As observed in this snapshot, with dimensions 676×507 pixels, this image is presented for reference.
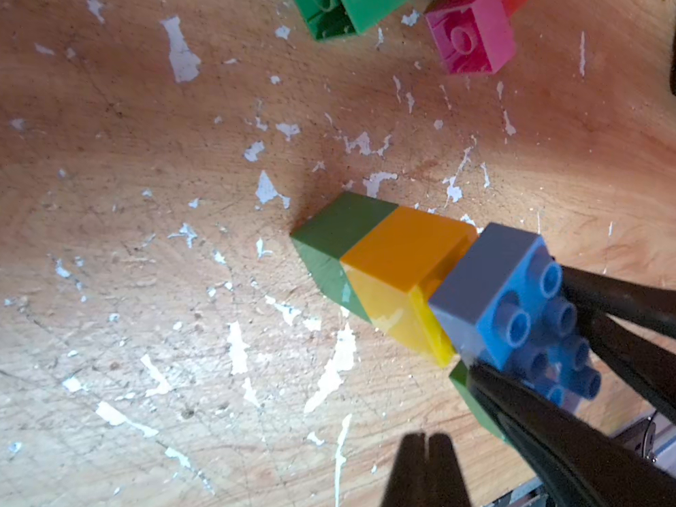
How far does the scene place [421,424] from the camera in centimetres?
25.9

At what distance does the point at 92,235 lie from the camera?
0.518ft

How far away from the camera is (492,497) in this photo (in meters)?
0.313

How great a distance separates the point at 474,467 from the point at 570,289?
20.0 cm

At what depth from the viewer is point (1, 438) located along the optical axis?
0.160 meters

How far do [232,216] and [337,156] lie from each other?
49 millimetres

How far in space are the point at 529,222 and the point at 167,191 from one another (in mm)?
211

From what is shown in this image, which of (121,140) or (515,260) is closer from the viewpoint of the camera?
(515,260)

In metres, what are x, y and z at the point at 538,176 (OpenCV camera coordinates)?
(0.129, -0.046, 0.272)

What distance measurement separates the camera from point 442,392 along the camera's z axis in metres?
0.263

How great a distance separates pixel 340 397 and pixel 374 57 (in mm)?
146

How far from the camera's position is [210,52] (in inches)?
6.34

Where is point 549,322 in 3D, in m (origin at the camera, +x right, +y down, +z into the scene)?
(0.062, 0.019, 0.128)

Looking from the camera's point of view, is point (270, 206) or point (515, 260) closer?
point (515, 260)

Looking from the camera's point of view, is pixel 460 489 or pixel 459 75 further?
pixel 459 75

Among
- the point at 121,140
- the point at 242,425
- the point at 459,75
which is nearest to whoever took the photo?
the point at 121,140

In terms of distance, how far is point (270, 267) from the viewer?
191 millimetres

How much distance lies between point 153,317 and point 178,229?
0.029 meters

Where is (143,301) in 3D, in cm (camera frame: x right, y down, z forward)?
(-6.2, 1.4, 17.0)

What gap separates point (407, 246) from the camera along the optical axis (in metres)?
0.150

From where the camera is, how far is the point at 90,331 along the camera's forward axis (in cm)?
16.4

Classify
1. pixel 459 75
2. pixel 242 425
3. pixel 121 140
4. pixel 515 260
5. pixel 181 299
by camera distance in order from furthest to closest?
pixel 459 75 > pixel 242 425 > pixel 181 299 > pixel 121 140 > pixel 515 260

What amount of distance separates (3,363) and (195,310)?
0.168ft
